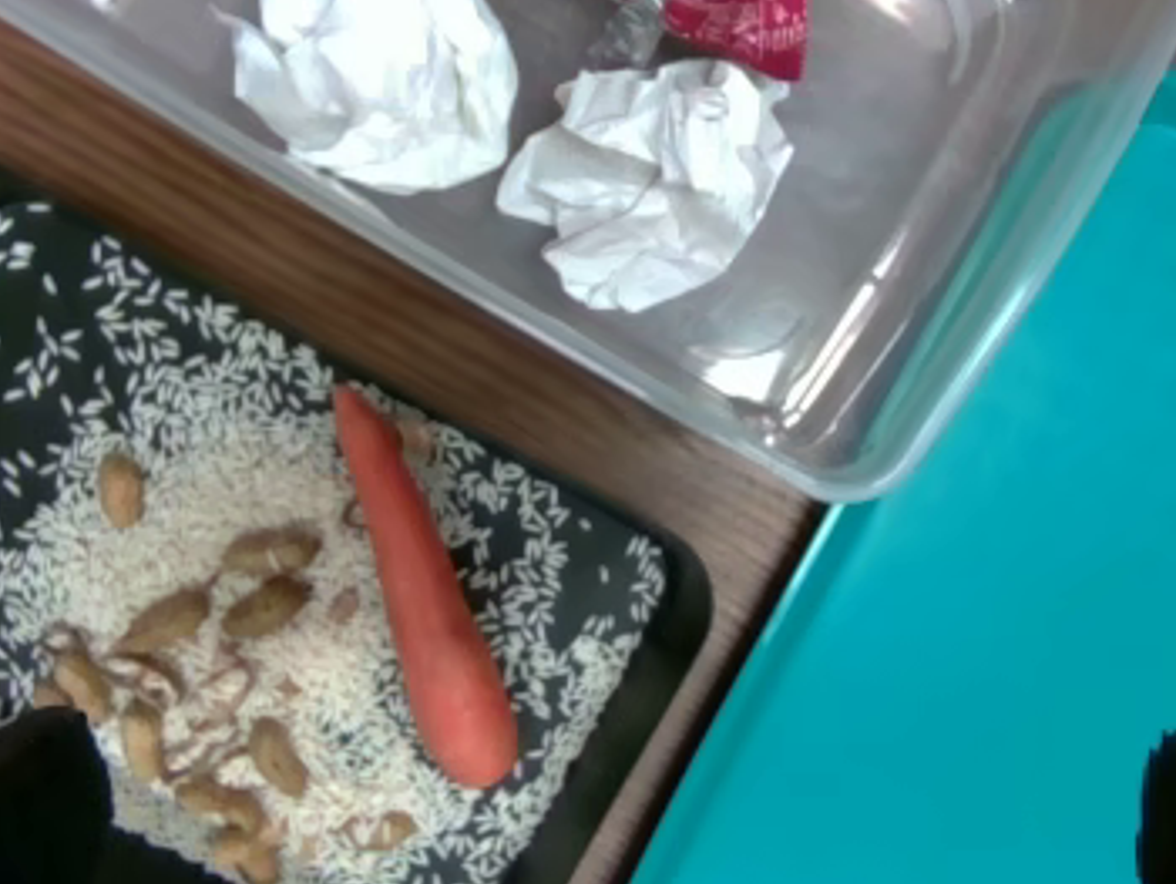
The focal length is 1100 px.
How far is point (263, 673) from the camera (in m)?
0.349
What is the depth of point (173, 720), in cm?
34.8
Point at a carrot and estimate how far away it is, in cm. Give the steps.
Location: (458, 687)
Endpoints: (355, 392), (486, 784)
Size in pixels = √((486 − 355)² + (784 − 392)²) = 413 px
Actual size ≈ 12.6 cm
Distance from the camera = focal length × actual size / size in pixels = 1100 × 12.6 / 413 = 33.6 cm
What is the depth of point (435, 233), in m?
0.343
